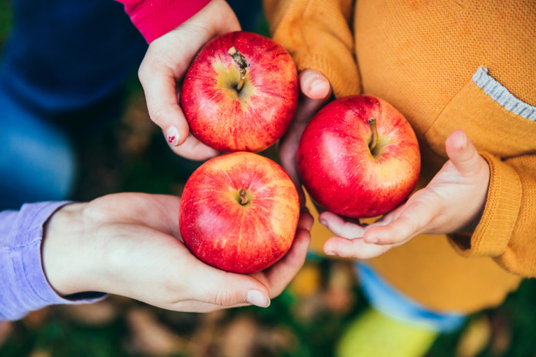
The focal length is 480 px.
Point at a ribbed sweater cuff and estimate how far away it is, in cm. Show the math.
Pixel: (494, 212)
Opposite edges: (481, 255), (510, 166)
Apparent size = √((510 − 481)² + (255 − 166)²) = 94 px
Actual size ≈ 5.4 cm
Distance from the camera = focal length × actual size ÷ apparent size = 480 × 5.4 ÷ 94 = 27.6 cm
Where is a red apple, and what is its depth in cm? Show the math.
Pixel: (359, 157)
Opposite edges: (319, 111), (398, 204)
Apparent size = √((398 − 319)² + (204 − 111)²) = 122 px
Actual size ≈ 7.4 cm
Distance from the camera = focal length × actual size ÷ apparent size = 480 × 7.4 ÷ 122 = 29.1 cm
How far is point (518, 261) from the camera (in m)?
0.29
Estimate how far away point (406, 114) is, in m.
0.30
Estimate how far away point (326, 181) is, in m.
0.29
